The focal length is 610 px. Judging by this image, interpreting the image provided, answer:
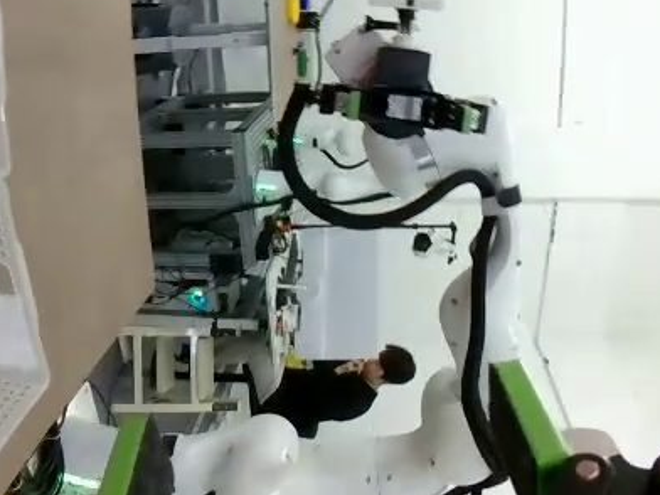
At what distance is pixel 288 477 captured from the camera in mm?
867

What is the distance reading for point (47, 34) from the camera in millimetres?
642

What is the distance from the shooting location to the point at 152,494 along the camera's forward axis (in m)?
0.124

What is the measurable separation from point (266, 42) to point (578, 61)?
2236 mm

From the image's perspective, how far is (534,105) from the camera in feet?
12.069

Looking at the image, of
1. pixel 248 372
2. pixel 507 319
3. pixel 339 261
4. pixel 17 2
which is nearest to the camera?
pixel 17 2

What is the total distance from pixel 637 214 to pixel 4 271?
13.586 ft

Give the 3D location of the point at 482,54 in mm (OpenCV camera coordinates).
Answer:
(955, -1190, 3597)

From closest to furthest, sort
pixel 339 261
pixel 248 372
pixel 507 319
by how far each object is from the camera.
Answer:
pixel 507 319, pixel 339 261, pixel 248 372

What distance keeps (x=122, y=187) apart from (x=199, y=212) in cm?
194.0

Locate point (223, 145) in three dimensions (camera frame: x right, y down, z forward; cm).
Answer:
(-43.1, -41.1, 242.3)

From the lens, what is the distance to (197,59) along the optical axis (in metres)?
3.603

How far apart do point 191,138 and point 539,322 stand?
9.731 feet

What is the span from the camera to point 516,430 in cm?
11.7

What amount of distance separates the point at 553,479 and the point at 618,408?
4.032 meters

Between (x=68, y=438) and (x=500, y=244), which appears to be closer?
(x=500, y=244)

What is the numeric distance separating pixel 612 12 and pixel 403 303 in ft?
7.662

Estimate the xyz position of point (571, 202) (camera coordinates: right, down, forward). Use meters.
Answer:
(1.628, -0.290, 3.898)

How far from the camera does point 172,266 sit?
2816 mm

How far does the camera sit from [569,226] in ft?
13.005

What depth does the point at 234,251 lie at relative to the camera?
9.089 feet

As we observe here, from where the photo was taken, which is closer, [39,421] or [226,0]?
[39,421]

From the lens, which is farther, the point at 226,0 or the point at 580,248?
the point at 580,248
